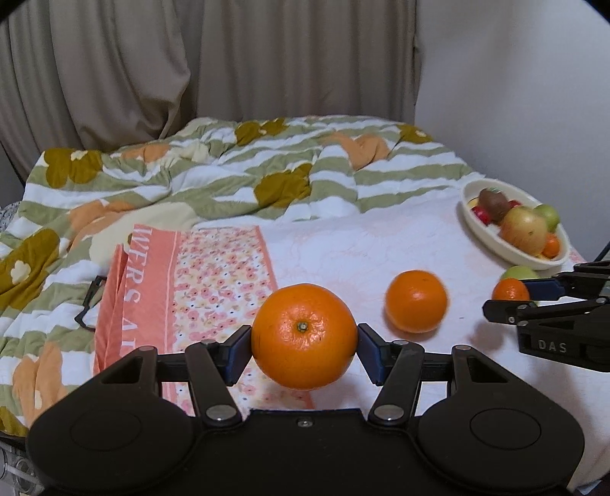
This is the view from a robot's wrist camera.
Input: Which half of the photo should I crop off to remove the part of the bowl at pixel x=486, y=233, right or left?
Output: right
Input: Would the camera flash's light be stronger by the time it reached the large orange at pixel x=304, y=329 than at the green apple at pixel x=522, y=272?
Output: yes
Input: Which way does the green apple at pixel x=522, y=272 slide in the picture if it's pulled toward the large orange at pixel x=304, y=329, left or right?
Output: left
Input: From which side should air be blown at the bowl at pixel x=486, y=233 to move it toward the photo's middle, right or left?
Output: right
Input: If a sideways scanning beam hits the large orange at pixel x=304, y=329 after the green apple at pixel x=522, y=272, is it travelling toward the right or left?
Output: left
